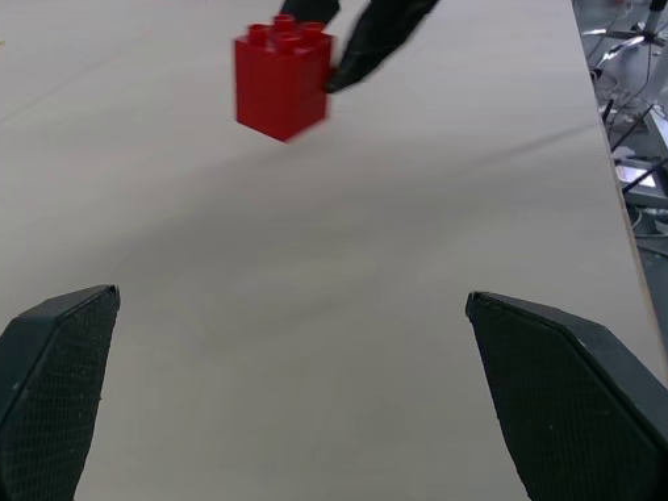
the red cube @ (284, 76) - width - 4.5 cm.
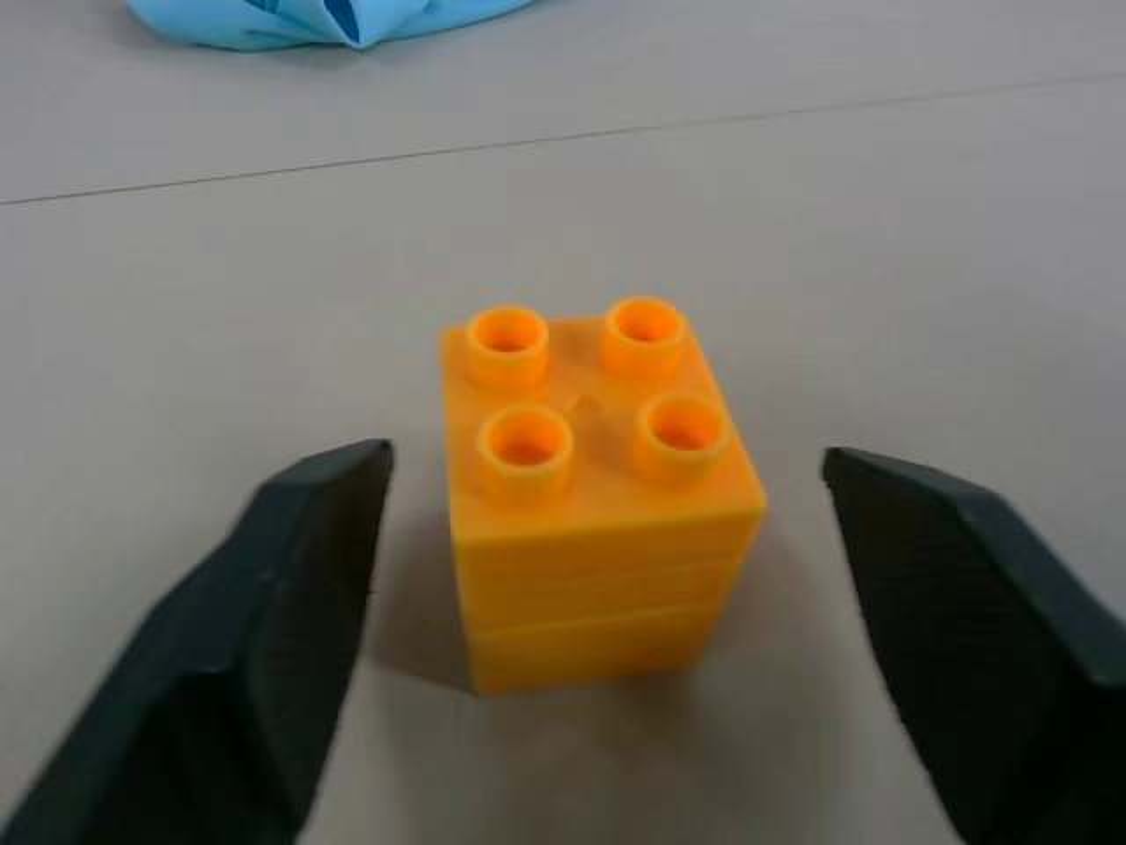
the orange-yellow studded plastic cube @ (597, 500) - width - 3.4 cm.
